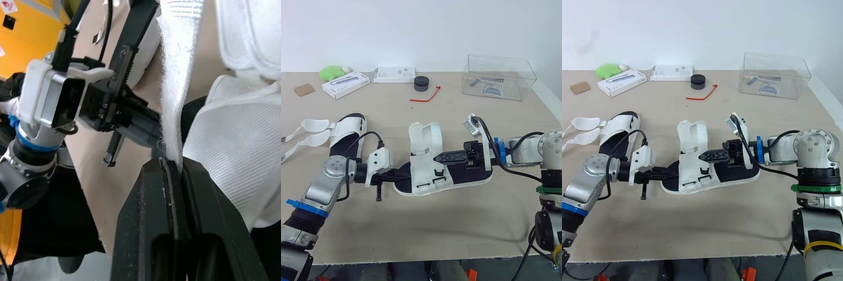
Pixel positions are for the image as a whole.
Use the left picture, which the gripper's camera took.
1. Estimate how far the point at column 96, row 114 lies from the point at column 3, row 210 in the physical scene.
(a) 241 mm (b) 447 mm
(a) 241 mm
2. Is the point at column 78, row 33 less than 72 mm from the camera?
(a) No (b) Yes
(a) No
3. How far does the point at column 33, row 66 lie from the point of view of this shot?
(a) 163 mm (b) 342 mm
(a) 163 mm
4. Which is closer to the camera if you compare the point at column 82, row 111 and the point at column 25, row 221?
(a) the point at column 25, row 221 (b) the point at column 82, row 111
(b) the point at column 82, row 111
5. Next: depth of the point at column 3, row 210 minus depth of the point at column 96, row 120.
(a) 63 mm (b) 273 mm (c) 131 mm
(c) 131 mm
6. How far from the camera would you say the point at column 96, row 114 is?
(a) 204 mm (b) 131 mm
(a) 204 mm
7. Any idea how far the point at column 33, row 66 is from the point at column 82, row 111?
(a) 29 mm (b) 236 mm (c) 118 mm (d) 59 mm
(d) 59 mm
